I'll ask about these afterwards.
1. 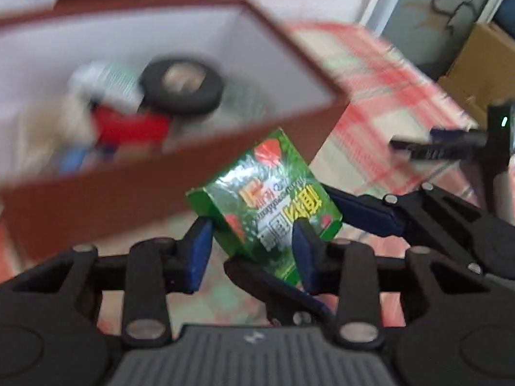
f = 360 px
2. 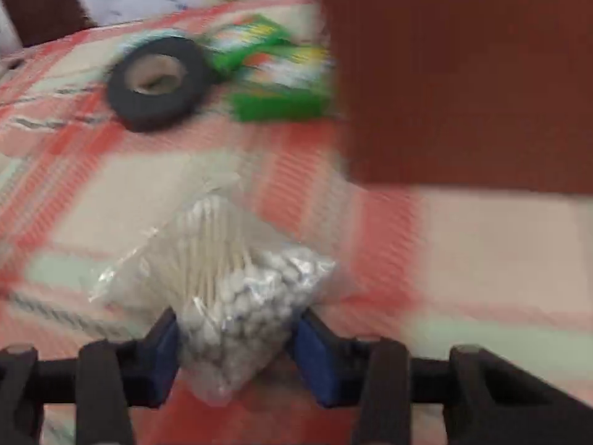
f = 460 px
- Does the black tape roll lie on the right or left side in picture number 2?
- left
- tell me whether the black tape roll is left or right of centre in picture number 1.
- left
